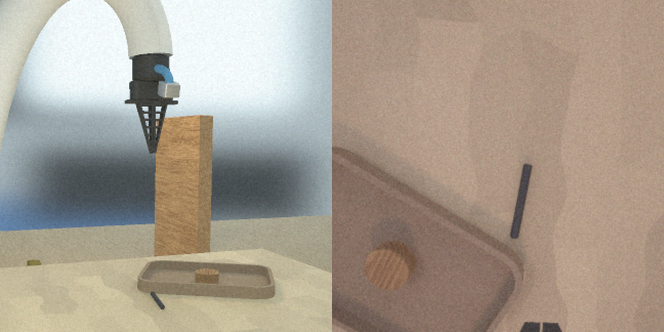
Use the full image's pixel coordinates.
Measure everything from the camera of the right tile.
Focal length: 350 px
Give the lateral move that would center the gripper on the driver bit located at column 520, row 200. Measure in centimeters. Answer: I'd say 2.5 centimeters left.
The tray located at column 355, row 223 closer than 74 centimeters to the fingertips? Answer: yes
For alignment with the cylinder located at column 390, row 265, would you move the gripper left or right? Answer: That's left.
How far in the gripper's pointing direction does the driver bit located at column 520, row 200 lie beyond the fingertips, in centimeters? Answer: 26.6 centimeters.
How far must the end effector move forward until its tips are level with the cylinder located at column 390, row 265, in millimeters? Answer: 247 millimeters.
